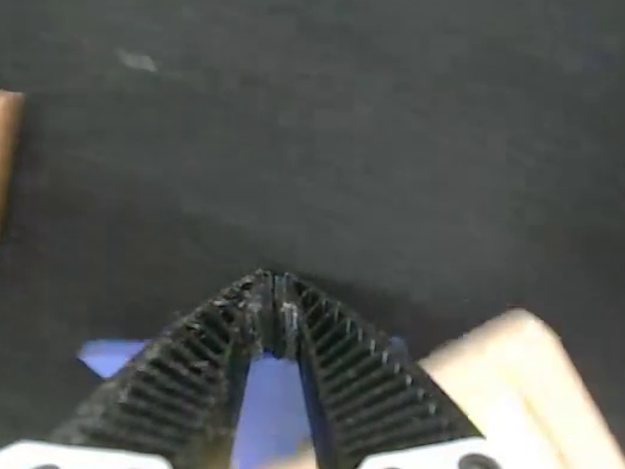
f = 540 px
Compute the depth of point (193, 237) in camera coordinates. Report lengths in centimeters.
12.0 cm
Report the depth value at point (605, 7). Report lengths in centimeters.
11.0 cm
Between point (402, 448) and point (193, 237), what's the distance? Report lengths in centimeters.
6.3 cm
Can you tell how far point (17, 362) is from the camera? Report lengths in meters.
0.128 m
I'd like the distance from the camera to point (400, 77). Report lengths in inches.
4.4 in
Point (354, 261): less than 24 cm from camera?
yes
